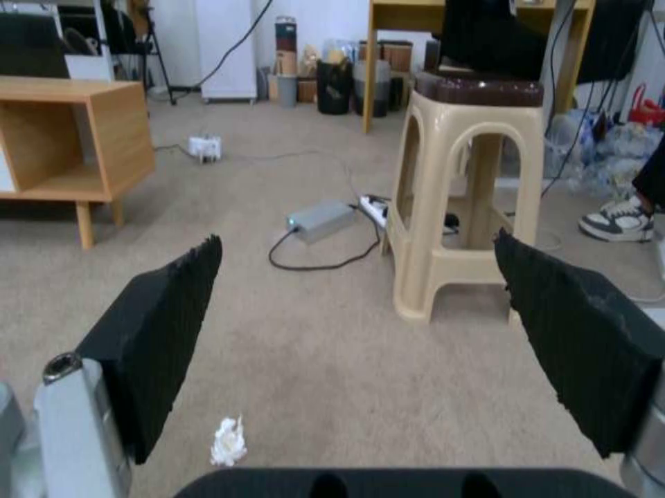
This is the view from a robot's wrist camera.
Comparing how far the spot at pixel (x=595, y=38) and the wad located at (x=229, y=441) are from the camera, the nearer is the wad located at (x=229, y=441).
